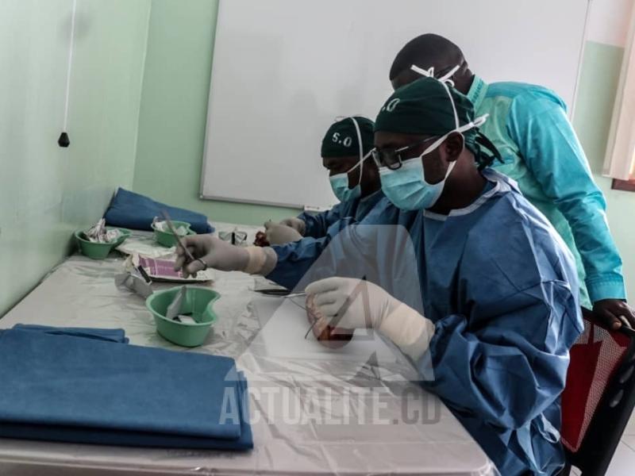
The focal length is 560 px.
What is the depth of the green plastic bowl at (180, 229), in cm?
173.6
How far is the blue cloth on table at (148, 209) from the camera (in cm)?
200.8
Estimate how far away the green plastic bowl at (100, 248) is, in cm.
153.1
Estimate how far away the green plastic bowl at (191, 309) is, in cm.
107.3
